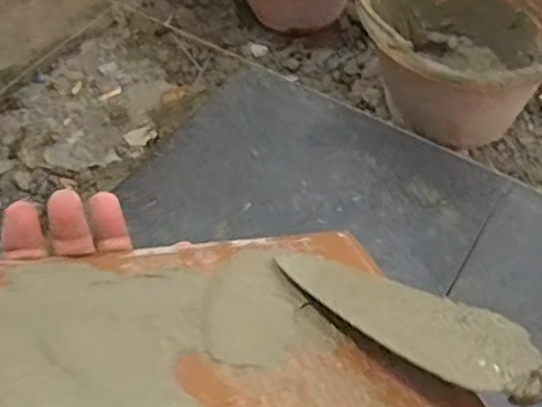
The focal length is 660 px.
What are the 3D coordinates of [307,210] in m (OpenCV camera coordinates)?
(0.043, 0.008, 0.791)

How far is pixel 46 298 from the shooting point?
0.337m

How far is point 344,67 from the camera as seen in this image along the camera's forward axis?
104.3cm

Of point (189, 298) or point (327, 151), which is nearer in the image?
point (189, 298)

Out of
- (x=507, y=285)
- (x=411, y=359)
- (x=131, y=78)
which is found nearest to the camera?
(x=411, y=359)

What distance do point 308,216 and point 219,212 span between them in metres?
0.105

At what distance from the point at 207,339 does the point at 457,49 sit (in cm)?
79.9

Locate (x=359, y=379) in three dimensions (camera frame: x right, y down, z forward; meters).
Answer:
(0.045, 0.090, 0.340)

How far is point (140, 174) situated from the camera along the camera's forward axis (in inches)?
32.80

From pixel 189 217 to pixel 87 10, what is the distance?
0.465 meters

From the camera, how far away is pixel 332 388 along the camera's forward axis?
33.2 centimetres

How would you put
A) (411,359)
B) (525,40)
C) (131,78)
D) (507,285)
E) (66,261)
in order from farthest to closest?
(131,78), (525,40), (507,285), (66,261), (411,359)

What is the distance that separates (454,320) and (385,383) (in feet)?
0.175

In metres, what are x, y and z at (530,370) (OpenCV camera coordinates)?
(0.126, 0.081, 0.318)

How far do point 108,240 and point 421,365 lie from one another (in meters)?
0.187

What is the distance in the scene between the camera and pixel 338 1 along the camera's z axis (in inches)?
41.25

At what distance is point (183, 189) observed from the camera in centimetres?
81.1

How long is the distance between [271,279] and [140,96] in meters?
0.677

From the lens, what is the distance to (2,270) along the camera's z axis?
0.351 meters

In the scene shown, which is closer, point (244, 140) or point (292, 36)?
point (244, 140)

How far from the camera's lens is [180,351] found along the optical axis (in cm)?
33.1

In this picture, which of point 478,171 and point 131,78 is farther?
point 131,78

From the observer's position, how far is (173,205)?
796mm
